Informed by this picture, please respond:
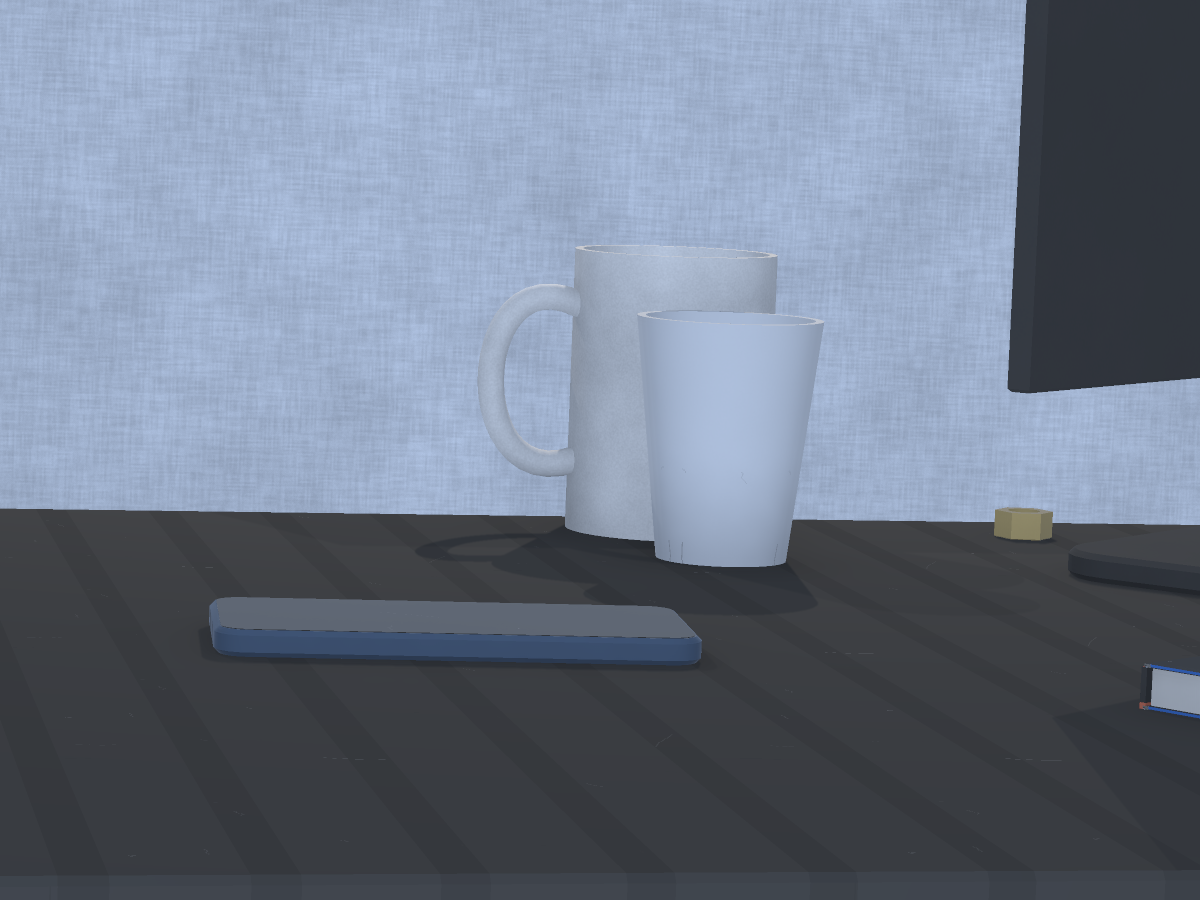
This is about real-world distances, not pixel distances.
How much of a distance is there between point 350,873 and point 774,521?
566 millimetres

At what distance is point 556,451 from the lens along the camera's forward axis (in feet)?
5.032

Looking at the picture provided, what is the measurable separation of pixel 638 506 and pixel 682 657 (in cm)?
30.1

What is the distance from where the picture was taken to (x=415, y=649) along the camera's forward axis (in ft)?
3.950

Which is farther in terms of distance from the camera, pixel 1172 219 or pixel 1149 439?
pixel 1149 439

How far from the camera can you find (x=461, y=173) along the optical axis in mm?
1901

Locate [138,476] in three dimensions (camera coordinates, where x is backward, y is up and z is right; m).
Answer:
(-1.886, -0.012, -0.213)

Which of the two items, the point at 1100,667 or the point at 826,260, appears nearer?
the point at 1100,667

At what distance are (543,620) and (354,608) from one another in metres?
0.059

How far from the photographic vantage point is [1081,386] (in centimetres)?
128.9

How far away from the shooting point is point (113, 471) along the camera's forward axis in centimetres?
188.3

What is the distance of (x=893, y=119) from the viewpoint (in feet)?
6.369

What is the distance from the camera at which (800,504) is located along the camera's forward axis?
1.952 metres

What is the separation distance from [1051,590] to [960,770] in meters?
0.367

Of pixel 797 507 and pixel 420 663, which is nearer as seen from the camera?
pixel 420 663

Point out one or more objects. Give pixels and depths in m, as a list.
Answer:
- cup [726,431]: 1.435 m

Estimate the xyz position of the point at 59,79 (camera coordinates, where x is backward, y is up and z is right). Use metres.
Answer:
(-1.859, 0.168, -0.246)

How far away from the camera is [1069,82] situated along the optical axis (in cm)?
126.5
